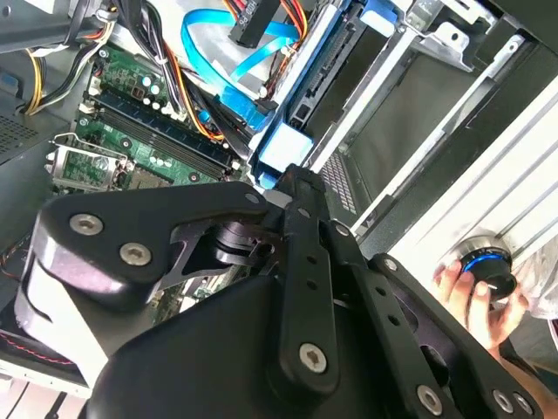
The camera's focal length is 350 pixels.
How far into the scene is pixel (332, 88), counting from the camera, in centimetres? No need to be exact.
18 centimetres.

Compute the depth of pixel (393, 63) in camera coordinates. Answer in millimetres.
175 millimetres.

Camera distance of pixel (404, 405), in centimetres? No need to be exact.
6 centimetres.

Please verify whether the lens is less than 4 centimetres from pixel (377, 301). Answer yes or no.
No.

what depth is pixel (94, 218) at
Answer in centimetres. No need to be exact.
7 centimetres.

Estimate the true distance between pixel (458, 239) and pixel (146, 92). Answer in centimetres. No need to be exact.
39 centimetres.

